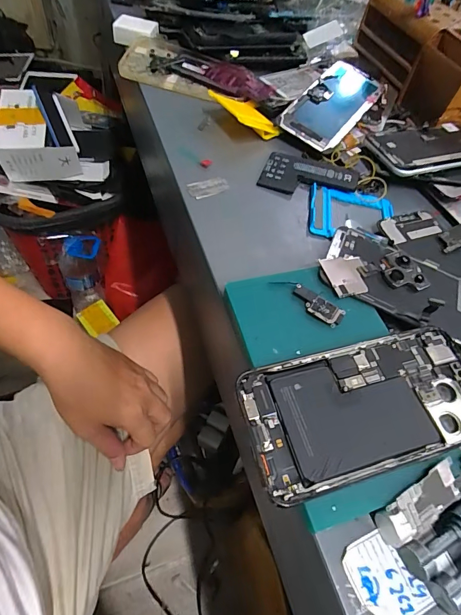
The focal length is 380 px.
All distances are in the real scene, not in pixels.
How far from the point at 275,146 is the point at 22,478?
0.44m

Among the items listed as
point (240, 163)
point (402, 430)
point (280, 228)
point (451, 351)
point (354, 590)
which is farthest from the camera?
point (240, 163)

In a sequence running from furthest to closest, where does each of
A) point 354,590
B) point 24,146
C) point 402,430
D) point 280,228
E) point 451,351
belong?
point 24,146, point 280,228, point 451,351, point 402,430, point 354,590

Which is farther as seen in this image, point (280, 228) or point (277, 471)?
point (280, 228)

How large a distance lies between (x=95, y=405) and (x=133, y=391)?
1.45 inches

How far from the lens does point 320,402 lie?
238 millimetres

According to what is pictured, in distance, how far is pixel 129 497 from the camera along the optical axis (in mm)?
476

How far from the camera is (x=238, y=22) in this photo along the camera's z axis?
0.51 metres

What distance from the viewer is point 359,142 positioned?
421mm

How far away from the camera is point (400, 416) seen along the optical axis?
23.7cm

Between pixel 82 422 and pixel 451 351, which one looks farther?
pixel 82 422

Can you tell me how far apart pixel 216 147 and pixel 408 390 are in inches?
11.89

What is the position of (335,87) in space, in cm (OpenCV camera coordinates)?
(12.5, -26.2, 43.3)

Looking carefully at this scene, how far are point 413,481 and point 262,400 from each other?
0.10 m

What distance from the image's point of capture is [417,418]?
0.24 m

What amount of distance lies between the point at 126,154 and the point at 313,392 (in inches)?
33.54

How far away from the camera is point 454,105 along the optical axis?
41.7 cm

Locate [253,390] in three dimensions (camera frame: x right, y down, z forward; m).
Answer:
(0.015, 0.050, 0.238)

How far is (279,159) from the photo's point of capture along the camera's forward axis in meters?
0.39

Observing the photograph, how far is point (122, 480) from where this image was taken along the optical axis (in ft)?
1.54

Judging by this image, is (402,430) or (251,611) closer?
(402,430)

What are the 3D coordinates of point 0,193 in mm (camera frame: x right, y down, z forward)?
(-466, -232, 768)

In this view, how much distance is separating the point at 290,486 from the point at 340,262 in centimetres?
17.2
